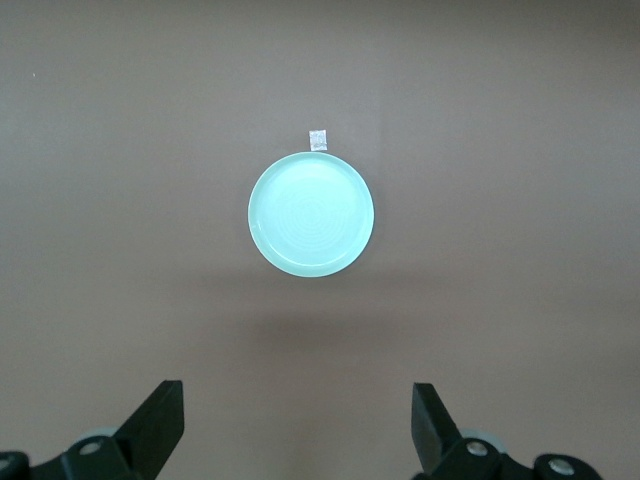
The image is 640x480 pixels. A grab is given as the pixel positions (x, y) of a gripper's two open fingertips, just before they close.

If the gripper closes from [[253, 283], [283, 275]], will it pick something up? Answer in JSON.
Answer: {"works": false, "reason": "misses"}

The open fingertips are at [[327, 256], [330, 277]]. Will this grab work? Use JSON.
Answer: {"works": true}

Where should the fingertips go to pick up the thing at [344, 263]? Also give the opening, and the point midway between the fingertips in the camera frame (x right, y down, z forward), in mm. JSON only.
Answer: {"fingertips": [[346, 241], [365, 255]], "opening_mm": 37, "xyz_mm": [50, 6, 594]}

